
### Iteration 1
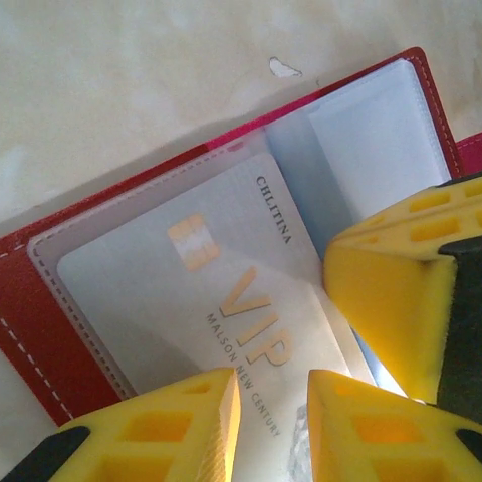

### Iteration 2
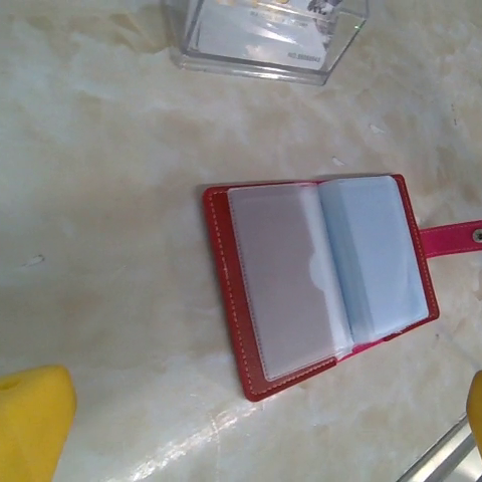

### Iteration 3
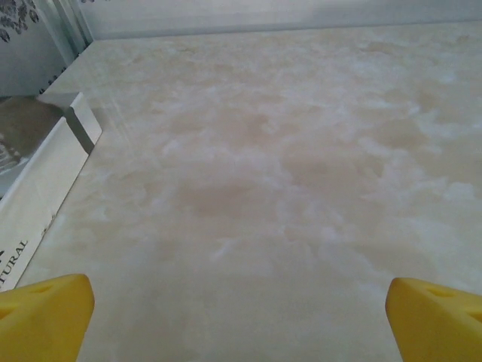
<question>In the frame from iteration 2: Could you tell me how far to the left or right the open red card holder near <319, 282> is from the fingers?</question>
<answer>right: 2.7 cm</answer>
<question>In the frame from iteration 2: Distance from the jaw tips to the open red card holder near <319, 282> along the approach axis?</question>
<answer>approx. 11.4 cm</answer>
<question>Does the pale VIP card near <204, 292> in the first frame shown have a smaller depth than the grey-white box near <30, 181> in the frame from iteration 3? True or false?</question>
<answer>true</answer>
